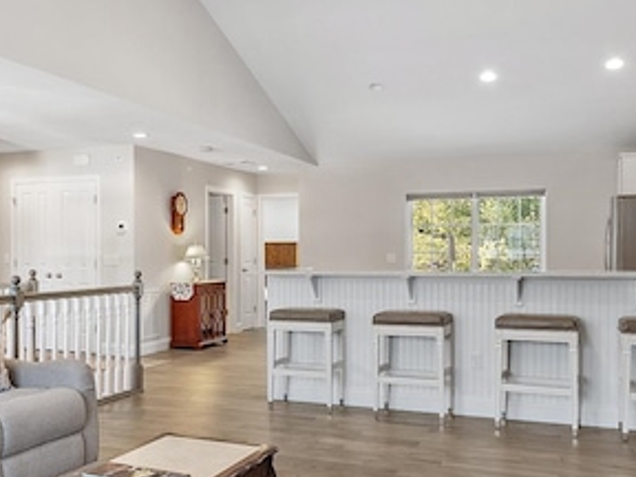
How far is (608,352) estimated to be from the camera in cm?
504

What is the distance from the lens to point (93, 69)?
5.08m

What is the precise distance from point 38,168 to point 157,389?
12.3 feet

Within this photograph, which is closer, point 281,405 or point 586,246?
point 281,405

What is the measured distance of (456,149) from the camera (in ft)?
29.3

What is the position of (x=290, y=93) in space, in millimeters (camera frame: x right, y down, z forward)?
(-321, -1576, 7838)

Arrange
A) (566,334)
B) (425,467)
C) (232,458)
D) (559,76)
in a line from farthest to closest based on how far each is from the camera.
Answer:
1. (559,76)
2. (566,334)
3. (425,467)
4. (232,458)

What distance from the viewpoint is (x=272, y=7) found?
6361 millimetres

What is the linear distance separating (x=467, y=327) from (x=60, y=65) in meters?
3.45

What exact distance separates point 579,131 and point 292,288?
4.20 meters

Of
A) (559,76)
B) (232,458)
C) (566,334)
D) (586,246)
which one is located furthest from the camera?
(586,246)

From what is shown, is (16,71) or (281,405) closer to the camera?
(16,71)

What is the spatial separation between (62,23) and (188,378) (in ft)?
11.0

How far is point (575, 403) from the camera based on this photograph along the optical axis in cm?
475

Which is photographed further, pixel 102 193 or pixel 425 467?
pixel 102 193

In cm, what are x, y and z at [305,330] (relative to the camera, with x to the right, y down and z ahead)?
(-10, 69, 534)

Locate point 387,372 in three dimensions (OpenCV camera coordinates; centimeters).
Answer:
(51, 101, 538)

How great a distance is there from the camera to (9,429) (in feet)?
10.2

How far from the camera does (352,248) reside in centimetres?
961

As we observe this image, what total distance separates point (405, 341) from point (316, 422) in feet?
3.12

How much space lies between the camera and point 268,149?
8009mm

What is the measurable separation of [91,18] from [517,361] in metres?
3.92

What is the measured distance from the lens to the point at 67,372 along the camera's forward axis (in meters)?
3.69
